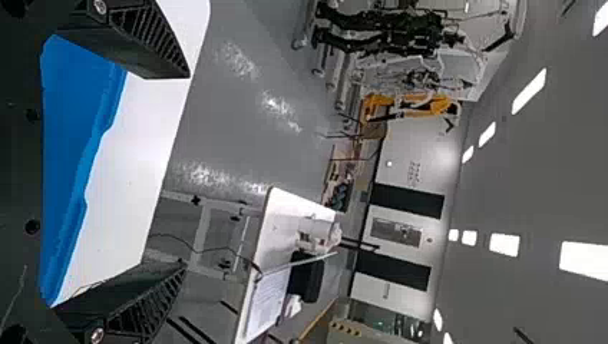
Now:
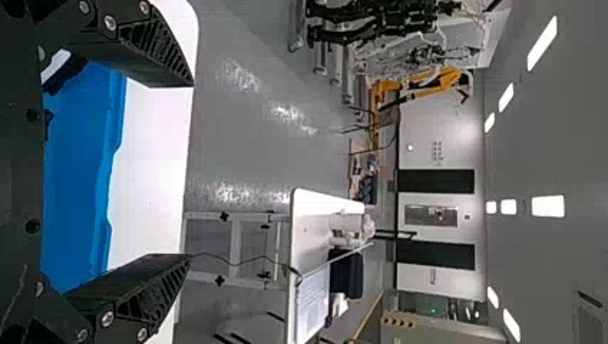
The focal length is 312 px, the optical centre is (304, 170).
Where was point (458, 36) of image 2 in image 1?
[455, 68]
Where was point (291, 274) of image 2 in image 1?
[252, 270]
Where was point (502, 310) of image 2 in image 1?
[444, 333]
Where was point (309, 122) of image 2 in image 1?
[297, 120]
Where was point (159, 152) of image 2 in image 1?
[147, 134]
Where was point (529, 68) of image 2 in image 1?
[514, 111]
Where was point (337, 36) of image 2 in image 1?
[342, 42]
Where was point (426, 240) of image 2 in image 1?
[387, 255]
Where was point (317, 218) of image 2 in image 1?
[288, 219]
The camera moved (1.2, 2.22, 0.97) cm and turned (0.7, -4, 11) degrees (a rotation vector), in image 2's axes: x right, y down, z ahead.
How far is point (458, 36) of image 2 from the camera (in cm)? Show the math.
In image 1: (455, 68)
Lens distortion: small
Corrected for the turn = (455, 68) rotated by (-0.7, 4, -11) degrees = (459, 39)
Parallax in y = 39 - 36 = 3 px, too small to triangulate
Estimated depth ≈ 565.8 cm
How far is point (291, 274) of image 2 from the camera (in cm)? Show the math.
In image 1: (252, 270)
Lens distortion: small
Corrected for the turn = (252, 270) rotated by (-0.7, 4, -11) degrees = (294, 279)
Parallax in y = 279 - 274 = 5 px, too small to triangulate
Estimated depth ≈ 109.0 cm
